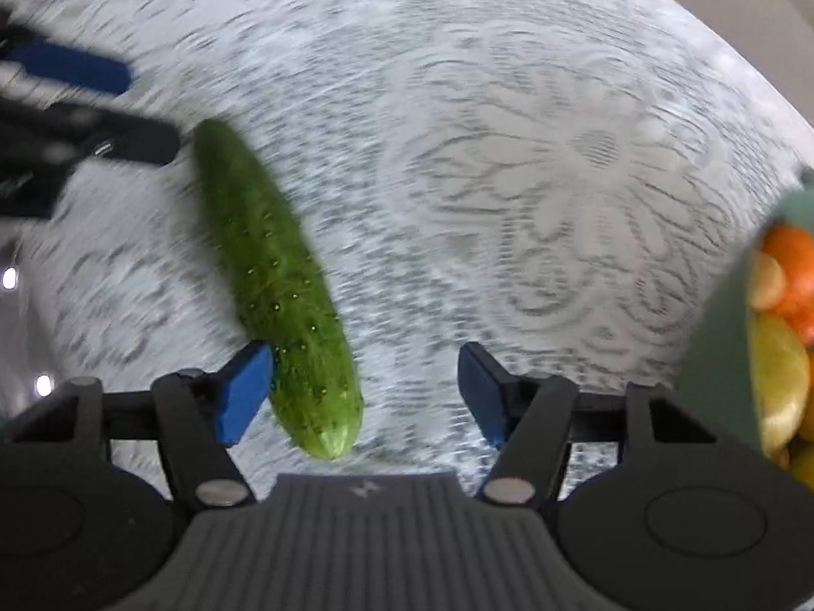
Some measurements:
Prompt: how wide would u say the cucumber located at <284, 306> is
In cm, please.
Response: ~3.2 cm

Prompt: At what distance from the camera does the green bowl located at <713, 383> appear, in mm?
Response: ~145 mm

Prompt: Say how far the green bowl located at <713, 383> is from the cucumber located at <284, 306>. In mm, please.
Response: ~161 mm

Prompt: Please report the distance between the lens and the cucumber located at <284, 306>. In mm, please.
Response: ~157 mm

